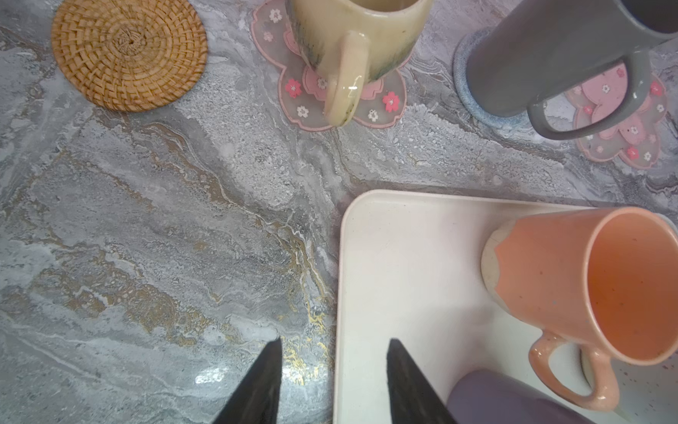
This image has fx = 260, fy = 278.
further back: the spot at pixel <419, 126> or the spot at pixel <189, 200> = spot at pixel <419, 126>
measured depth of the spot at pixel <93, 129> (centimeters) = 19.3
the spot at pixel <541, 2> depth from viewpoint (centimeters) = 18.4
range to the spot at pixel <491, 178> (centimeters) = 26.3
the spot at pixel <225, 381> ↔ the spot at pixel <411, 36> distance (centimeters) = 27.0
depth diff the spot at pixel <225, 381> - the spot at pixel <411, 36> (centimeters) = 2.7
